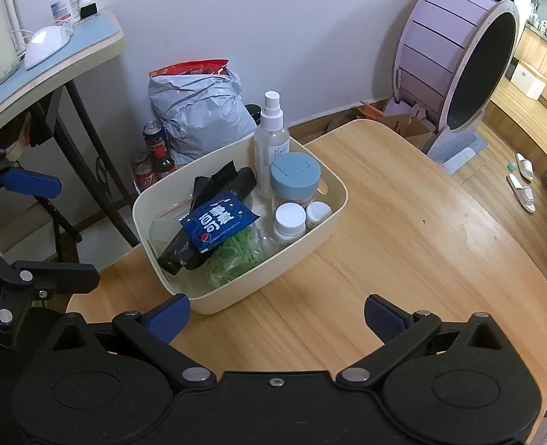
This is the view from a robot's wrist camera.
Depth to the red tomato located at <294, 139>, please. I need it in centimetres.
no red tomato in view
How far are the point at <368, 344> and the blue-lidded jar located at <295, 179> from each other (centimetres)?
18.1 cm
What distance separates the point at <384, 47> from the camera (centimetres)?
95.9 cm
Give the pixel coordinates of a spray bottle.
<271, 142>
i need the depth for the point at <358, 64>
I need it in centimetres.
97.8 cm
